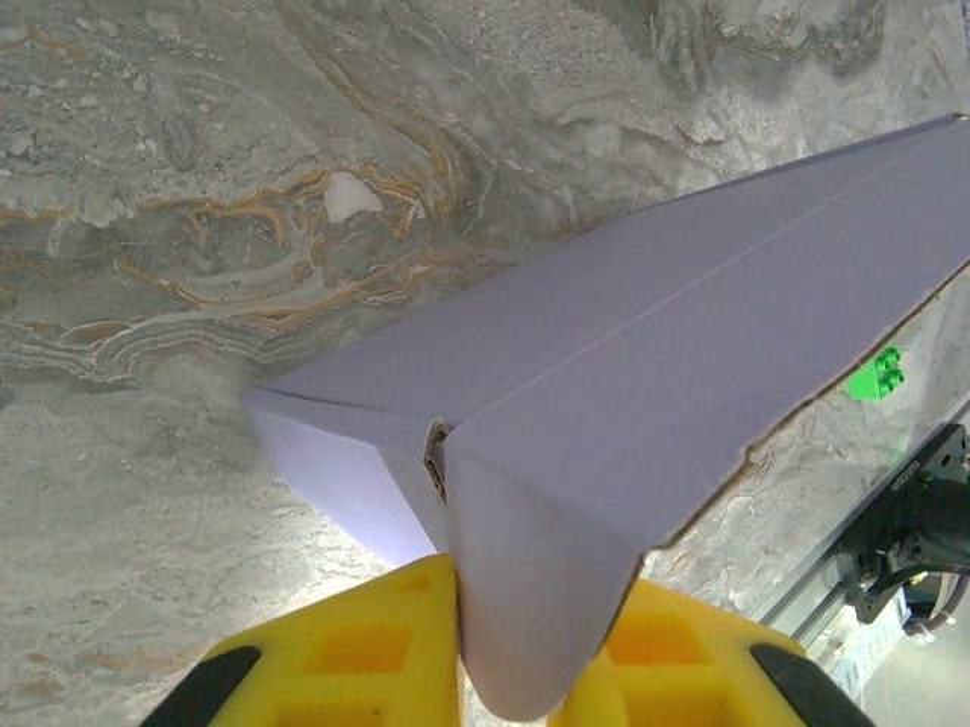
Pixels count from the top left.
the green block near column 881, row 377 side relative to gripper (left/right) ... right
forward reach from the gripper tips to the green block near column 881, row 377 ... 290mm
